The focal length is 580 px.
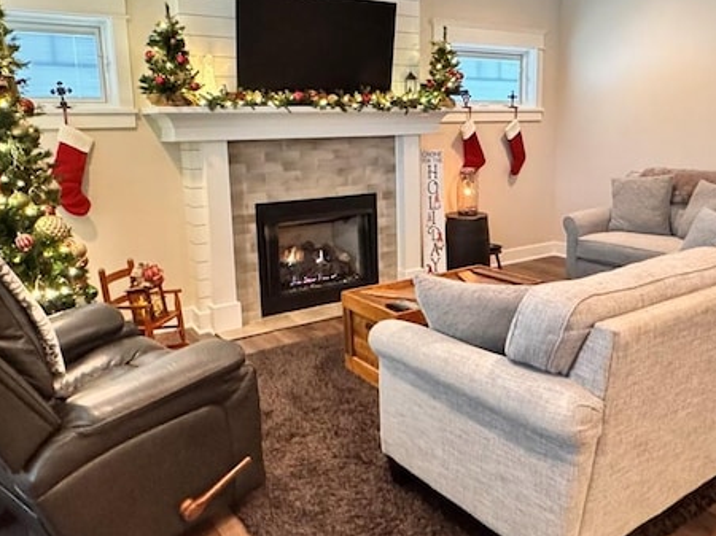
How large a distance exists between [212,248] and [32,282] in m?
1.23

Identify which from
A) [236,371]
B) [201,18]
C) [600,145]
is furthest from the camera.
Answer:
[600,145]

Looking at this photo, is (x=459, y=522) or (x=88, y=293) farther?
(x=88, y=293)

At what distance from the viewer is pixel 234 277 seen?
4.12 meters

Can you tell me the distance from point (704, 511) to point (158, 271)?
9.50 feet

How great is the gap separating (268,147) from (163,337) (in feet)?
4.83

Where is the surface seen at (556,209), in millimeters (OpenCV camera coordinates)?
(2081, -620, 5979)

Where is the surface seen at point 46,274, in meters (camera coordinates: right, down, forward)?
(-1.53, 0.02, 2.99)

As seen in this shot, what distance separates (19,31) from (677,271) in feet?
12.2

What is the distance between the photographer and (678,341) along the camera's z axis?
1.61 meters

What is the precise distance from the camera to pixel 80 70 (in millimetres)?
3668

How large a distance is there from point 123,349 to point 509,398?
164 cm

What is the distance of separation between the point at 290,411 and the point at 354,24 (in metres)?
2.75

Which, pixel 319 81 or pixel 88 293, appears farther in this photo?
pixel 319 81

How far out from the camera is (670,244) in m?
3.99

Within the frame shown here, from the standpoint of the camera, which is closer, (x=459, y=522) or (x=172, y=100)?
(x=459, y=522)

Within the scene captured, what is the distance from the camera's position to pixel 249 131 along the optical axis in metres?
3.91

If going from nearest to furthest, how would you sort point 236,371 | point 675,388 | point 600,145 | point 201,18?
1. point 675,388
2. point 236,371
3. point 201,18
4. point 600,145

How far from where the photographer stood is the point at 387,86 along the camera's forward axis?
14.5 ft

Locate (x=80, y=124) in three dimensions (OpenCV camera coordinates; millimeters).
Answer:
(-1684, -878, 3619)

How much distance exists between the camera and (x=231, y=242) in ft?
13.3

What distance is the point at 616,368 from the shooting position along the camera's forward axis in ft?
4.88

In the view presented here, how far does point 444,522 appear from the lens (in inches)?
81.1
